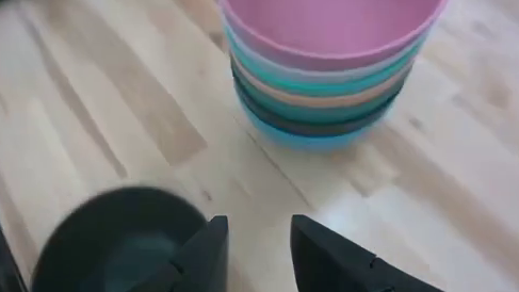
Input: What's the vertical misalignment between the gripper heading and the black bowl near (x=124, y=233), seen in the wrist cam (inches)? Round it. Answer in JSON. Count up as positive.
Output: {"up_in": -4}
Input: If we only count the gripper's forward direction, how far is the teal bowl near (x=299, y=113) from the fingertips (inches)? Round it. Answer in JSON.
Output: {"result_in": 7}
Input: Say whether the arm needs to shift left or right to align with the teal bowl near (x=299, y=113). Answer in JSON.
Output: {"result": "right"}
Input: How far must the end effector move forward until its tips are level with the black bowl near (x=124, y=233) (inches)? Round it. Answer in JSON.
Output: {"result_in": 7}
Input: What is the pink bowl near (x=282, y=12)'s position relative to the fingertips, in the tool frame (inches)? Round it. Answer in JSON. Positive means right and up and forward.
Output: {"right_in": 1, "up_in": 3, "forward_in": 8}
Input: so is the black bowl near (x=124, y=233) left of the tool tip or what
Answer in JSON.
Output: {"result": true}
